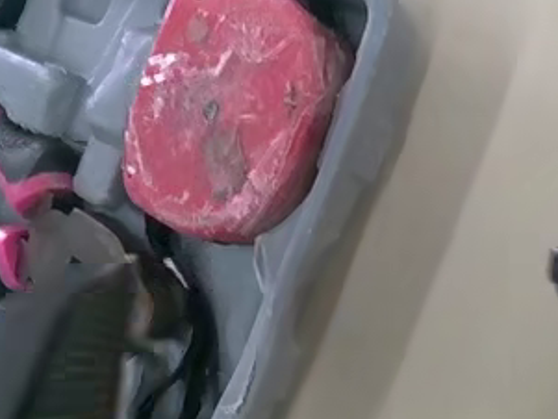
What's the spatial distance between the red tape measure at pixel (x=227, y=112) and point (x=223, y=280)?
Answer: about 1.5 inches
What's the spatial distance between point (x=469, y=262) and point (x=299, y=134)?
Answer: about 1.7 inches
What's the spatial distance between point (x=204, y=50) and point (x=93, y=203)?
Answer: about 2.2 inches
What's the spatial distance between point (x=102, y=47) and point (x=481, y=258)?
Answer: about 4.9 inches
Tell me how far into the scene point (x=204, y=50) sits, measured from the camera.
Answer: about 6.7 inches
